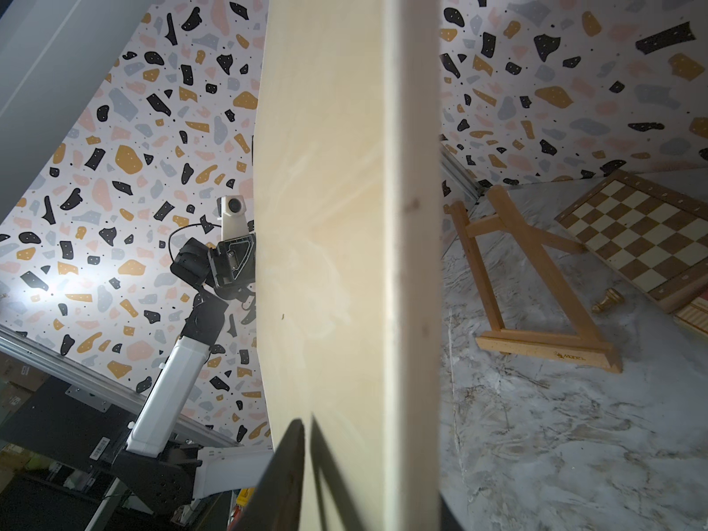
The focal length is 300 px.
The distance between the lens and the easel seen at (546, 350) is 432 millimetres.
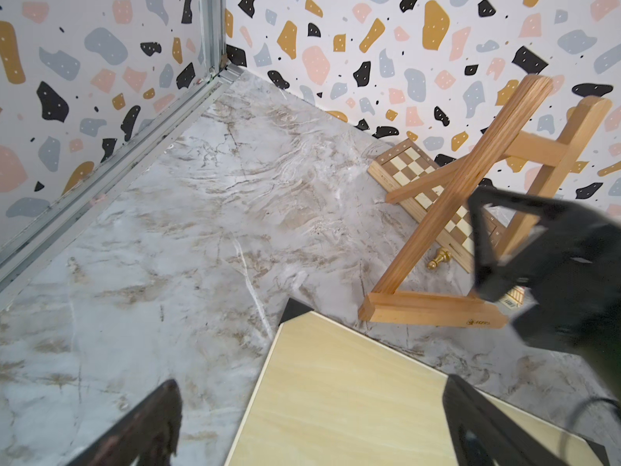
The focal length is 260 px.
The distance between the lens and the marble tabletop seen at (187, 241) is 322 millimetres.
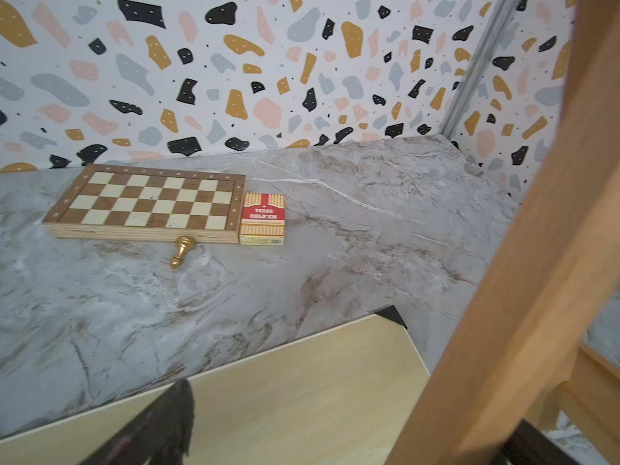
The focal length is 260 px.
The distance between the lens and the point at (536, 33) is 509 millimetres.
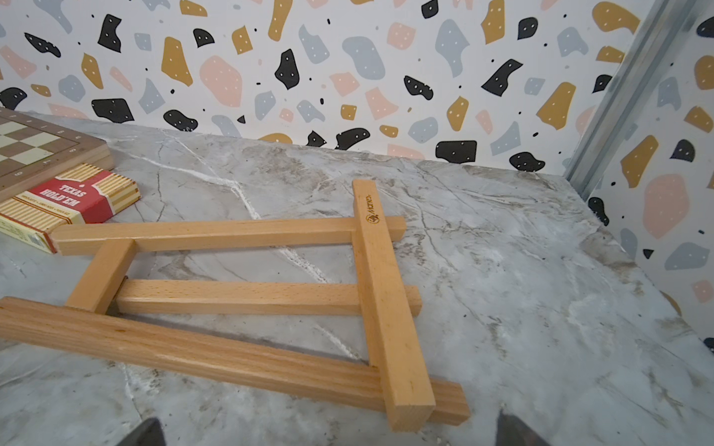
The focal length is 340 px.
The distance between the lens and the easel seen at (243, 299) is 229 millimetres.
